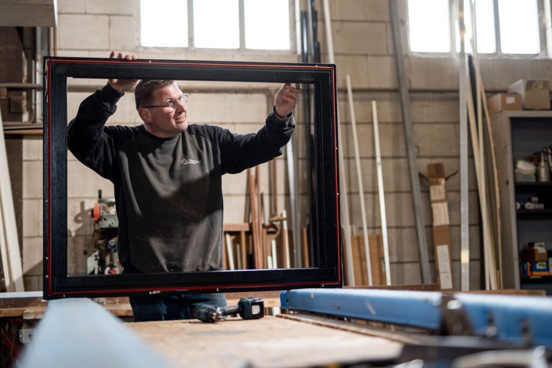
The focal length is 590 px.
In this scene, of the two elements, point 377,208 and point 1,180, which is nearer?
point 1,180

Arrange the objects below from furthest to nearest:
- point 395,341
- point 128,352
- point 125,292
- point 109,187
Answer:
1. point 109,187
2. point 125,292
3. point 395,341
4. point 128,352

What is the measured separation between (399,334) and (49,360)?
28.5 inches

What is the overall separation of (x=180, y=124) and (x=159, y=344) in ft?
3.48

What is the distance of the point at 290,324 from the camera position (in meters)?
1.49

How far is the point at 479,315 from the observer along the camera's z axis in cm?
100

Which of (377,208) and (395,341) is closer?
(395,341)

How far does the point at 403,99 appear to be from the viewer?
4.69 metres

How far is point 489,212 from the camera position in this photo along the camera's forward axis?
4.67 m

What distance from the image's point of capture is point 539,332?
892 mm

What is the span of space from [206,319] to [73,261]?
2958 millimetres

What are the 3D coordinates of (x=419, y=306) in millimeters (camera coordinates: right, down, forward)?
(284, 242, 1156)

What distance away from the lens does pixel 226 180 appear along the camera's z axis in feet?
14.8

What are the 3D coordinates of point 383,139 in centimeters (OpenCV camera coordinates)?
(86, -36, 473)

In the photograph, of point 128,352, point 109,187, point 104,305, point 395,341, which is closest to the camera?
point 128,352

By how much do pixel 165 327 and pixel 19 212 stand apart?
3.17 meters

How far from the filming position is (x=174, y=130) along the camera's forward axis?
2.08m

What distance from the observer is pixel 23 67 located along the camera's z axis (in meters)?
4.37

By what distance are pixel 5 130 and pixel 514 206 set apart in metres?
3.80

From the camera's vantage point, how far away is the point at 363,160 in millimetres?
4688

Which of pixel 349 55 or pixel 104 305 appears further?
pixel 349 55

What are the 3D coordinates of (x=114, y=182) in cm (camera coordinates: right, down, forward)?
(-54, -1, 195)

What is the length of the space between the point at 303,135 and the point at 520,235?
1937 millimetres
